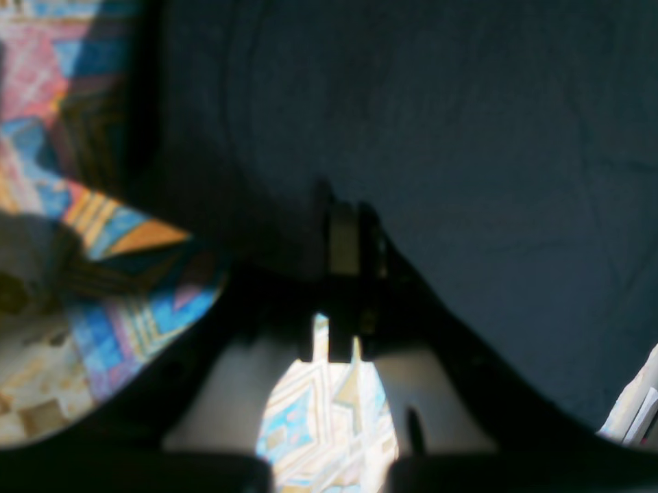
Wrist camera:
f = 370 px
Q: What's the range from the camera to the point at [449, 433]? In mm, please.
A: 62mm
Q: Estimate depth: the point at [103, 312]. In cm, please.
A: 8.8cm
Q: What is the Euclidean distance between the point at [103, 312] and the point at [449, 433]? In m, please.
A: 0.079m
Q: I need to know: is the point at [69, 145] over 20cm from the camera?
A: nope
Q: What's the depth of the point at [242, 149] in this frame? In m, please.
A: 0.091m
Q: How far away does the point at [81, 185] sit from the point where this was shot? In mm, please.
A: 78mm
